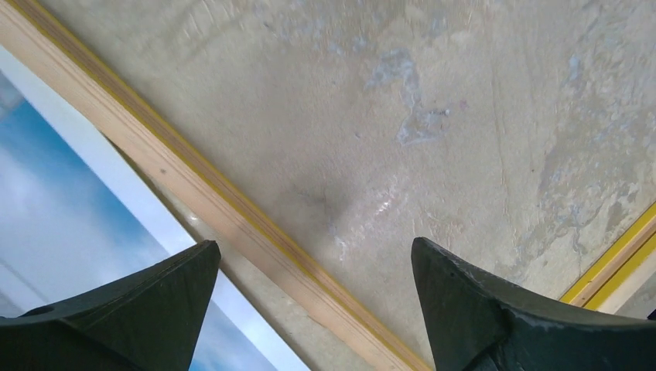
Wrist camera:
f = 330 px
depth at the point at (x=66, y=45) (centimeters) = 14.8
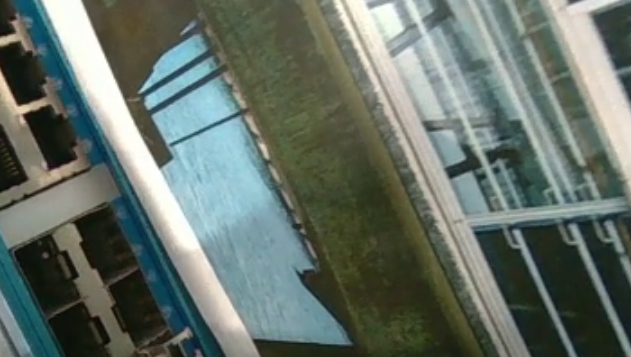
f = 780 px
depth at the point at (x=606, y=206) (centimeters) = 10.6
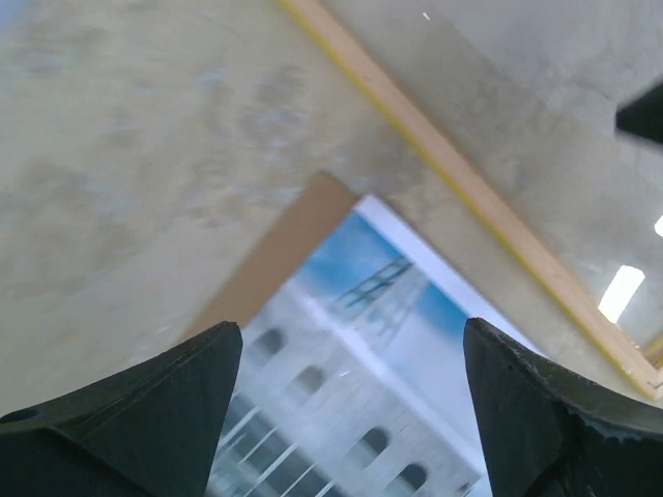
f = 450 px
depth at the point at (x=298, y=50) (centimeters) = 30.5
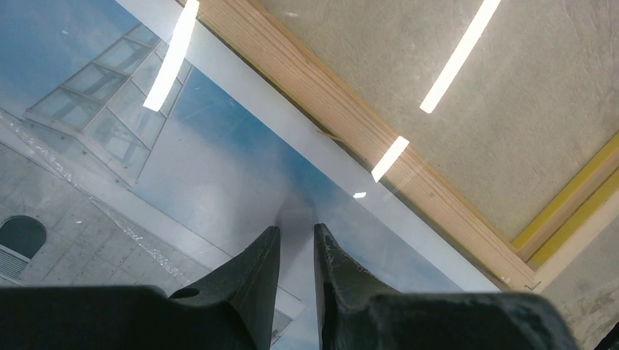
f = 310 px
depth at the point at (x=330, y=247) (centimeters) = 10.9
